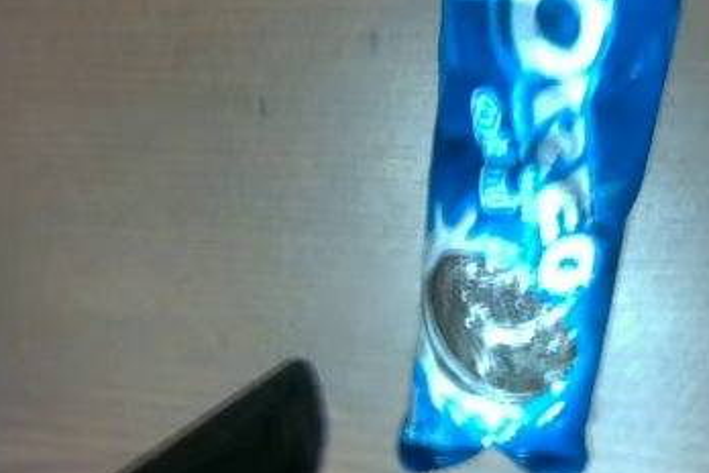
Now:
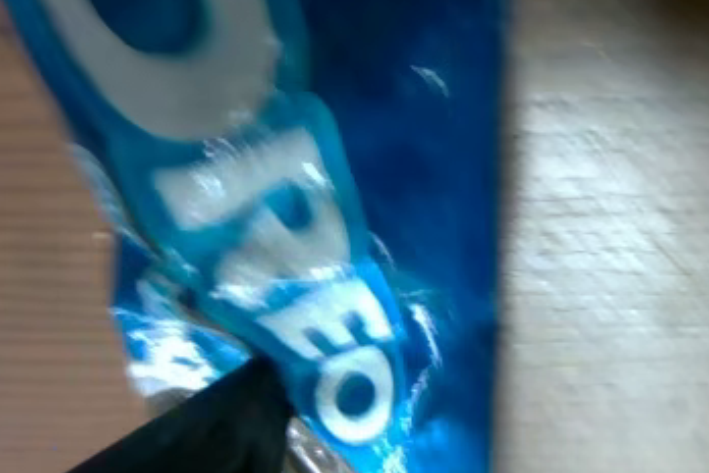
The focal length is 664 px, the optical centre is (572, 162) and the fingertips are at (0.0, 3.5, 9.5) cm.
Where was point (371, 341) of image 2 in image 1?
[584, 229]
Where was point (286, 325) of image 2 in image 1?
[546, 195]
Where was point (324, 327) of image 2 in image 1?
[565, 210]
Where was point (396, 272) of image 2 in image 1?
[606, 170]
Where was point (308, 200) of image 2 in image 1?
[572, 118]
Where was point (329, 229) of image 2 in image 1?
[579, 135]
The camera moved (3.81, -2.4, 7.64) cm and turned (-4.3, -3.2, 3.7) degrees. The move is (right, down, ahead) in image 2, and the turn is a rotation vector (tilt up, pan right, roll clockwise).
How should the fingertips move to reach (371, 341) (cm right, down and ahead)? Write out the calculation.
In image 1: (584, 229)
Lens distortion: small
Without the rotation = (584, 229) rotated by (4.3, 3.2, -3.7) degrees = (624, 177)
Shift in x = 624 − 371 = 253 px
Pixels from centre = 624 − 572 = 52 px
Depth = (focal length × move right − pixels from centre × move ahead) / shift = (664 × 3.81 − 52 × 7.64) / 253 = (2529.84 − 397.28) / 253 = 2132.56 / 253 = 8.4 cm
Right of the camera = (x − centre x) × depth / focal length = (371 − 572) × 8.4 / 664 = -2.5 cm
Down from the camera = (y − centre y) × depth / focal length = (341 − 162) × 8.4 / 664 = 2.3 cm
From the fingertips = (right, down, depth) − fingertips = (-2.5, 2.3, 8.4) − (0.0, 3.5, 9.5) = (-2.5, -1.2, -1.1) cm
Would closing now pinch that exact spot? maybe
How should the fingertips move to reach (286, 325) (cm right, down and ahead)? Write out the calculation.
In image 1: (546, 195)
Lens distortion: small
Without the rotation = (546, 195) rotated by (4.3, 3.2, -3.7) degrees = (584, 146)
Shift in x = 584 − 286 = 298 px
Pixels from centre = 584 − 572 = 12 px
Depth = (focal length × move right − pixels from centre × move ahead) / shift = (664 × 3.81 − 12 × 7.64) / 298 = (2529.84 − 91.68) / 298 = 2438.16 / 298 = 8.2 cm
Right of the camera = (x − centre x) × depth / focal length = (286 − 572) × 8.2 / 664 = -3.5 cm
Down from the camera = (y − centre y) × depth / focal length = (325 − 162) × 8.2 / 664 = 2.0 cm
From the fingertips = (right, down, depth) − fingertips = (-3.5, 2.0, 8.2) − (0.0, 3.5, 9.5) = (-3.5, -1.5, -1.3) cm
Would closing now pinch that exact spot? no
